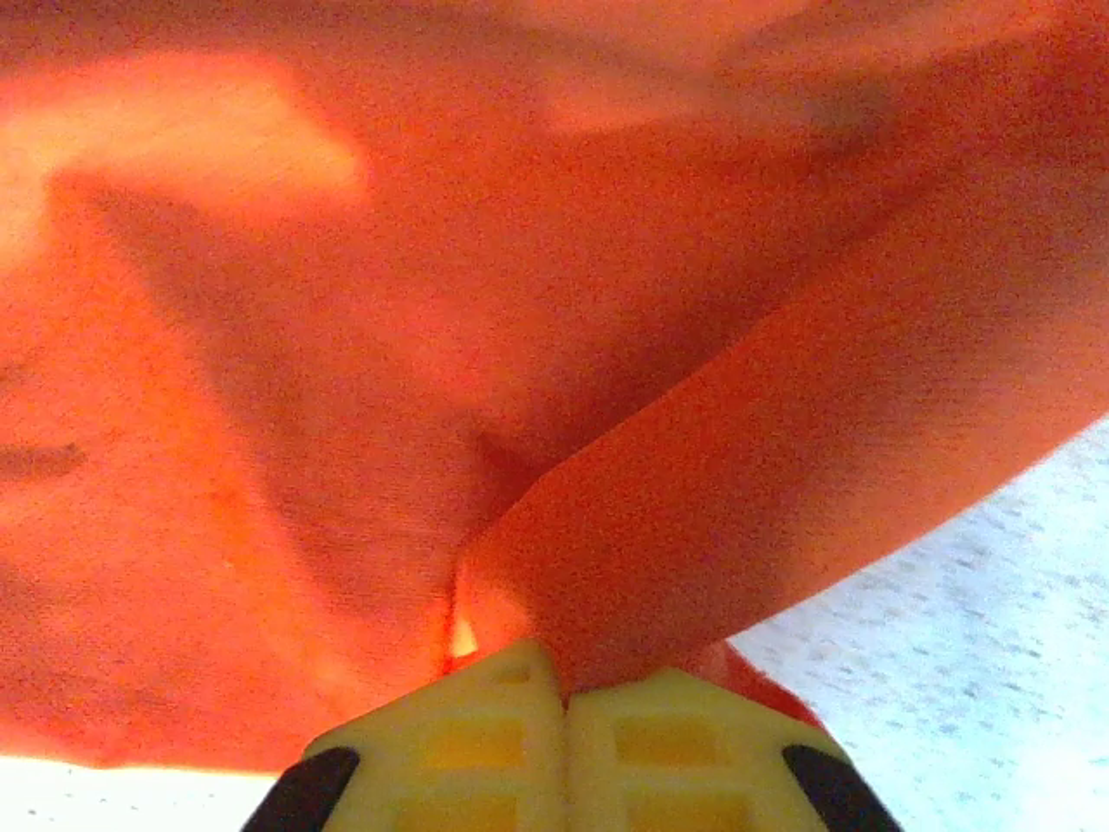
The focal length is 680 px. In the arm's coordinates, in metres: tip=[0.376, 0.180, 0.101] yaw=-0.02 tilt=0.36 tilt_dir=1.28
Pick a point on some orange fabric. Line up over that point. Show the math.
Orange fabric: at (586, 337)
Going straight down, the gripper lands at: (532, 514)
Gap right in the image ≈ 0.014 m
Gap up in the image ≈ 0.047 m
Image right, in the arm's axes = (cos(yaw), sin(yaw)) = (cos(-0.02), sin(-0.02)) = (1.000, -0.020)
Image up, in the arm's axes = (-sin(yaw), cos(yaw)) = (0.020, 1.000)
Move = gap right × image right + gap up × image up = 0.014 × (1.000, -0.020) + 0.047 × (0.020, 1.000) = (0.015, 0.047) m
Goal = tip + move = (0.376, 0.180) + (0.015, 0.047) = (0.391, 0.227) m
Length of the move = √(0.015² + 0.047²) = 0.049 m
Already lined up (within 0.02 m)? 0.049 ≥ 0.02, so no
